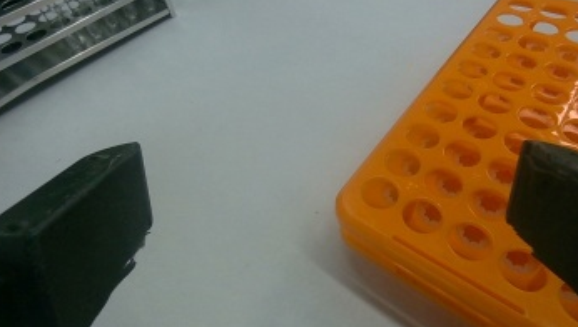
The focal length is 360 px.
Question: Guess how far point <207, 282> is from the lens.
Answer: 21.1 cm.

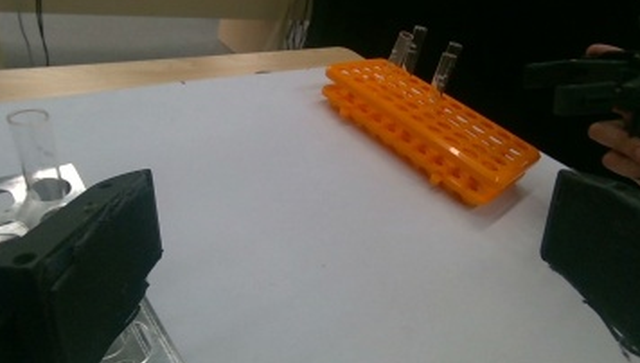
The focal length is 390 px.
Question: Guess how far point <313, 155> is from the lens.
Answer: 40.3 cm.

